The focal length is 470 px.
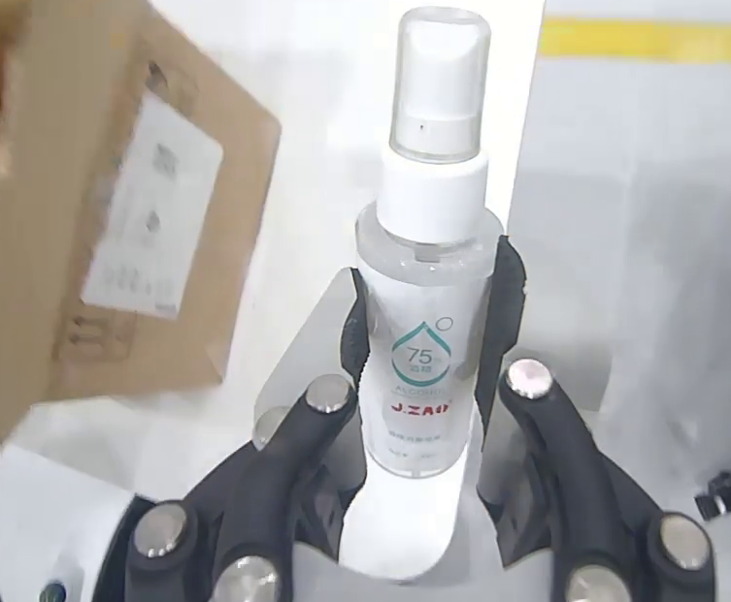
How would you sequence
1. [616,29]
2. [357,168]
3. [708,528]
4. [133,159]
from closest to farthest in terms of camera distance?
[133,159]
[357,168]
[708,528]
[616,29]

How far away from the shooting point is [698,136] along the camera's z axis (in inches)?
31.95

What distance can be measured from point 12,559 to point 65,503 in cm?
22.1

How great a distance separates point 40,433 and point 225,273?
0.827ft

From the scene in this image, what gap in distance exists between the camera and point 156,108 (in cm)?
30.7

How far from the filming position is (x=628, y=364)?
821 millimetres

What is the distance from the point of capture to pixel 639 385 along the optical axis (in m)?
0.811

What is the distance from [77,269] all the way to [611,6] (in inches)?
44.41

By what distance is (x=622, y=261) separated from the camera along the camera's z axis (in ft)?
2.753

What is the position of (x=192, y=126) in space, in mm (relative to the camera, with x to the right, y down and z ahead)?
(-120, -121, 336)

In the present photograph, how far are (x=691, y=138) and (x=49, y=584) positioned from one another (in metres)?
1.353

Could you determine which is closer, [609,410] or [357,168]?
[357,168]

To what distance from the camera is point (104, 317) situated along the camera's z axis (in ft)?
1.001

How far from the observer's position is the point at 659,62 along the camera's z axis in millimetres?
850

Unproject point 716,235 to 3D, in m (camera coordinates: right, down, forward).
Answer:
(0.664, -0.124, 0.784)

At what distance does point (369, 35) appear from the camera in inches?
15.65

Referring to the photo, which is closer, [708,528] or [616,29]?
[708,528]
